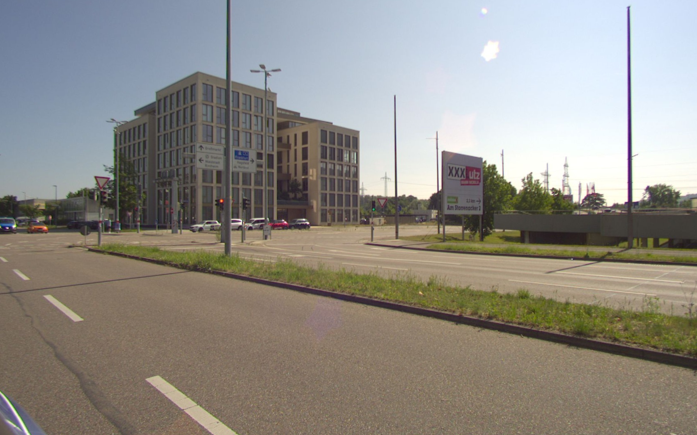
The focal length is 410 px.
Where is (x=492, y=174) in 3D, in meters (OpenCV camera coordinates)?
(14.76, -4.27, 42.09)

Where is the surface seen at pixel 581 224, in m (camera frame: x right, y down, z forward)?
(16.58, 0.51, 29.50)

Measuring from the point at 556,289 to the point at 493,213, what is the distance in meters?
34.2

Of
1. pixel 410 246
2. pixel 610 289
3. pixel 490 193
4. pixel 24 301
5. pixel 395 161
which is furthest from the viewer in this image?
pixel 490 193

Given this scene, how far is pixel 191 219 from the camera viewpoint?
72204mm

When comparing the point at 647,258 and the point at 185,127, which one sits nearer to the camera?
the point at 647,258

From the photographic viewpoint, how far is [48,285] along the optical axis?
31.3ft

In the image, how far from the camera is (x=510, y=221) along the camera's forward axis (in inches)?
1334

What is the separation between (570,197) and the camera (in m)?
68.4

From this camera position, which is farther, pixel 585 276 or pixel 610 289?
pixel 585 276

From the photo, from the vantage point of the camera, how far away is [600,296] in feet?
25.9

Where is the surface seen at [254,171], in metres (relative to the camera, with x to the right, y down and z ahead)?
(-7.01, -3.36, 30.37)

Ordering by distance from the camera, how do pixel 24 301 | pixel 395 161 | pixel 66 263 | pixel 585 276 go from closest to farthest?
1. pixel 24 301
2. pixel 585 276
3. pixel 66 263
4. pixel 395 161

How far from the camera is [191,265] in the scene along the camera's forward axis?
39.0 ft

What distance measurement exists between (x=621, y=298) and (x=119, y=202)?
66282mm

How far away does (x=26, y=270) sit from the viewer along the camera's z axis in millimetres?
12800

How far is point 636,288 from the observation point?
8.89 m

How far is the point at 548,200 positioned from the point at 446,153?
2986 centimetres

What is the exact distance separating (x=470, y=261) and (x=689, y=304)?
9.50m

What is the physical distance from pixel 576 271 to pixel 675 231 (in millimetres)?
14717

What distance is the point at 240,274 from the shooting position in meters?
9.89

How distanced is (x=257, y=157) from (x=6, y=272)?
62.4 feet

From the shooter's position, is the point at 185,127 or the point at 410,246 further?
the point at 185,127
